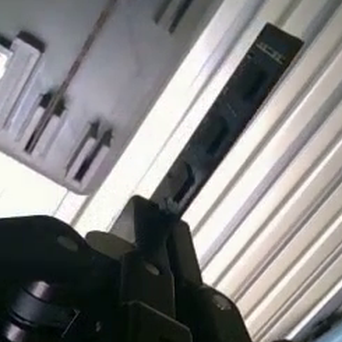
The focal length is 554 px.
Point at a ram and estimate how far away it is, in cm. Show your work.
Position in the image: (231, 112)
Opposite edges: (165, 205), (285, 32)
Span in pixels = sqrt((285 - 165)^2 + (205 - 32)^2) = 211 px
Physical span ≈ 5.3 cm
Distance = focal length * physical span / span in pixels = 554 * 5.3 / 211 = 13.9 cm
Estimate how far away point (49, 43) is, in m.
0.333
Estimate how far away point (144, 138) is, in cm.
37.0
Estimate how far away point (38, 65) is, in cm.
33.6
